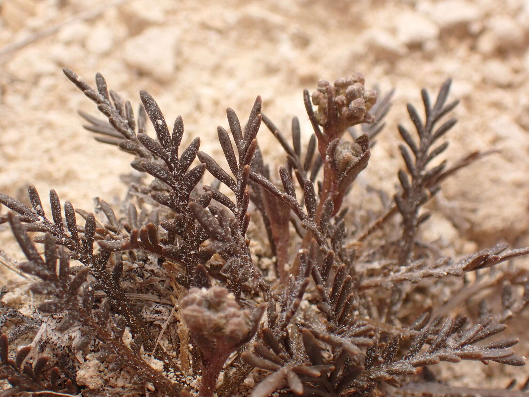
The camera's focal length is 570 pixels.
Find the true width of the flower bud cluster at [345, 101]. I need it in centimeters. About 1 centimeter across.
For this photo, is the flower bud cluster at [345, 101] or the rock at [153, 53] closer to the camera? The flower bud cluster, it seems.
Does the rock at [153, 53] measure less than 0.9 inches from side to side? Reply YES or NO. YES
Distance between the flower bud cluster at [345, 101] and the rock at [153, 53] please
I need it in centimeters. Just about 7 centimeters.
